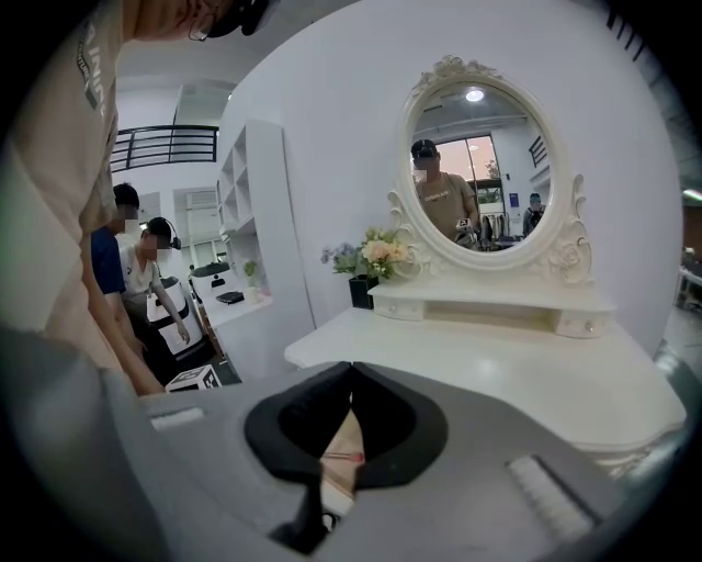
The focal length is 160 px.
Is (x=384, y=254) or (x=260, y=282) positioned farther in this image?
(x=260, y=282)

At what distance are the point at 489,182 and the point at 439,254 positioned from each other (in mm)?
297

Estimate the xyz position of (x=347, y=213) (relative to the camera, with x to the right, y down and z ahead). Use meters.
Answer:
(-0.019, -0.307, 0.726)

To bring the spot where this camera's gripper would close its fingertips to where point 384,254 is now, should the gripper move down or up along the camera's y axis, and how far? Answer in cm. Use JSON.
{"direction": "up", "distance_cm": 13.9}

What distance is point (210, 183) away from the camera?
6.616 feet

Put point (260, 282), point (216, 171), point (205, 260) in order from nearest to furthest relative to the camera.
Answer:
point (260, 282) → point (216, 171) → point (205, 260)

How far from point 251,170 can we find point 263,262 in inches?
21.86

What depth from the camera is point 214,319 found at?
77.3 centimetres

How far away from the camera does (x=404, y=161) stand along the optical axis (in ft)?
1.609

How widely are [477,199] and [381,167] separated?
0.366m

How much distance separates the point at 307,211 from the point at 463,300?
2.893 ft

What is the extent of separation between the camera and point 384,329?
498mm

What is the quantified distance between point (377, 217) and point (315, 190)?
1.401 ft

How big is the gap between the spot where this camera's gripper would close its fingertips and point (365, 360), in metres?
0.316

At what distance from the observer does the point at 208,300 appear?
124.0 centimetres

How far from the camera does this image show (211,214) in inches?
114.57

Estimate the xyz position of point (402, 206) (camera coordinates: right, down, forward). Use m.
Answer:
(0.177, -0.258, 0.538)

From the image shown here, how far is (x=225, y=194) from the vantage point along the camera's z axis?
45.76 inches

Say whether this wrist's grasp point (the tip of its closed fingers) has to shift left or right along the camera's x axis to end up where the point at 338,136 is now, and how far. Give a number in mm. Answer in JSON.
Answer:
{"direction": "left", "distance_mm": 54}

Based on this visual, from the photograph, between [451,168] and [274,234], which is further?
[274,234]

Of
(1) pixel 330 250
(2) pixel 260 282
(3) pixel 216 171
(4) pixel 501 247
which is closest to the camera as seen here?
(4) pixel 501 247

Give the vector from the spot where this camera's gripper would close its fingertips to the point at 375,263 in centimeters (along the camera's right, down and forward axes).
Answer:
(8.8, -10.9, 44.3)

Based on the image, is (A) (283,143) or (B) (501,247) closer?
(B) (501,247)

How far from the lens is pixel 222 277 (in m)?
1.753

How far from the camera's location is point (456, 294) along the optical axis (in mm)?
422

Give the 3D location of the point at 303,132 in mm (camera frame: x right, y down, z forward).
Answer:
(-282, -870, 758)

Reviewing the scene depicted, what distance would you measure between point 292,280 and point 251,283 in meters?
0.626
